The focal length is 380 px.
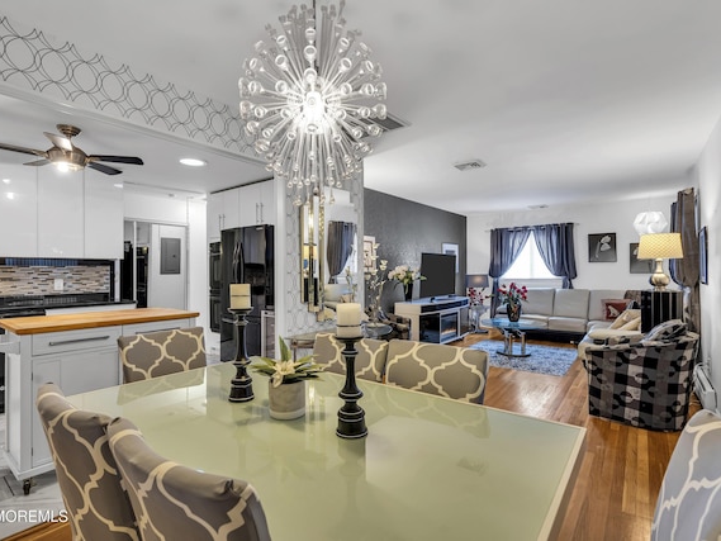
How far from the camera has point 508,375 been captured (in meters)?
4.60

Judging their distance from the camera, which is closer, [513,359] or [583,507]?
[583,507]

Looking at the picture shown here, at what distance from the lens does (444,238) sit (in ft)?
25.8

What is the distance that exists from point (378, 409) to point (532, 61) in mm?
2220

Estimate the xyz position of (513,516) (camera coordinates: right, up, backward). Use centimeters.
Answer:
(32, -52, -83)

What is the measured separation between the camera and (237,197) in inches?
168

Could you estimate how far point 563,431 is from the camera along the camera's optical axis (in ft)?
4.19

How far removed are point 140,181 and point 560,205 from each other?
7214 millimetres

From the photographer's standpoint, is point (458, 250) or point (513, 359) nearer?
point (513, 359)

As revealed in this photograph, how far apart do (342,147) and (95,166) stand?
213cm

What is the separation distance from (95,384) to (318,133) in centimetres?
214

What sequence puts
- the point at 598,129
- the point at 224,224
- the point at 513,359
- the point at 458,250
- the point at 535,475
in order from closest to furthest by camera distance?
the point at 535,475 → the point at 598,129 → the point at 224,224 → the point at 513,359 → the point at 458,250

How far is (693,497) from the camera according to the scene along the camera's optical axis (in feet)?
2.28

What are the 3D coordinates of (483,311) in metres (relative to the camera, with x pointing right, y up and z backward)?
(2.61, -0.87, -8.31)

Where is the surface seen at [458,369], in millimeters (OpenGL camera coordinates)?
(423, -431, -1693)

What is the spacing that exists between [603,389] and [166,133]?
3.89m

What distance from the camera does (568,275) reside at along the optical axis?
7.53m

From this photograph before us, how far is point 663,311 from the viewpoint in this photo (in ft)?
13.5

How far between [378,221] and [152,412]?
4.80 meters

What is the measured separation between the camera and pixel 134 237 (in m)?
5.17

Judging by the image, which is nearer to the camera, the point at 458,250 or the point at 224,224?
the point at 224,224

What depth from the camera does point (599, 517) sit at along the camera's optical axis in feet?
6.65

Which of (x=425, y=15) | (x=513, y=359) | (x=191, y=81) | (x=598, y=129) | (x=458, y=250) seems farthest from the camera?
(x=458, y=250)
